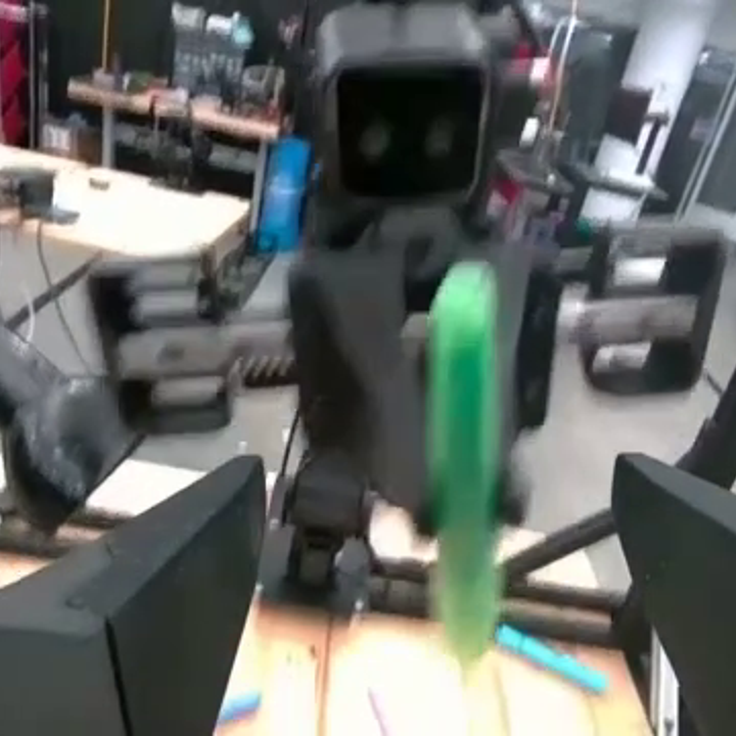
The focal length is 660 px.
Give the distance from the end effector fingertips to the green marker at pixel (x=465, y=418). Roughly is fine.
14 mm.

